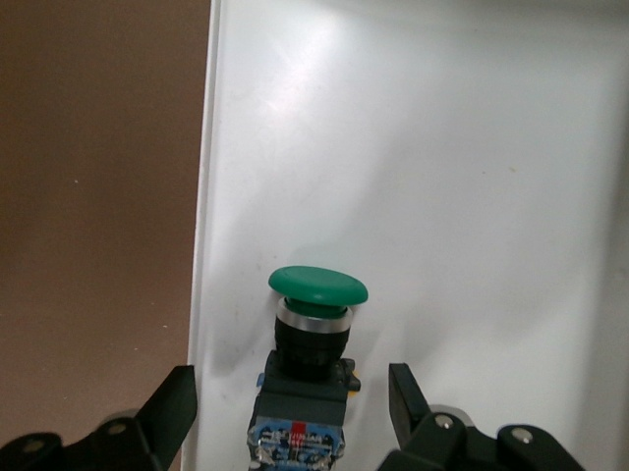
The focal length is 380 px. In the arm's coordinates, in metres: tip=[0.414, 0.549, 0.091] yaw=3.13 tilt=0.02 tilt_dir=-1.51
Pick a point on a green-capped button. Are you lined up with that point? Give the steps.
Green-capped button: pixel (321, 293)
Where the gripper would land: (291, 375)
Error right in the picture ≈ 0.013 m
Error up in the picture ≈ 0.041 m
Picture right, in the arm's axes = (cos(yaw), sin(yaw)) = (cos(3.13), sin(3.13)) = (-1.000, 0.012)
Picture up, in the arm's axes = (-sin(yaw), cos(yaw)) = (-0.012, -1.000)
Move = error right * picture right + error up * picture up = 0.013 * (-1.000, 0.012) + 0.041 * (-0.012, -1.000) = (-0.013, -0.041) m
New position = tip + move = (0.414, 0.549) + (-0.013, -0.041) = (0.401, 0.508) m
Length of the move = sqrt((-0.013)^2 + (-0.041)^2) = 0.043 m
Lined up (within 0.02 m)? 0.043 >= 0.02, so no
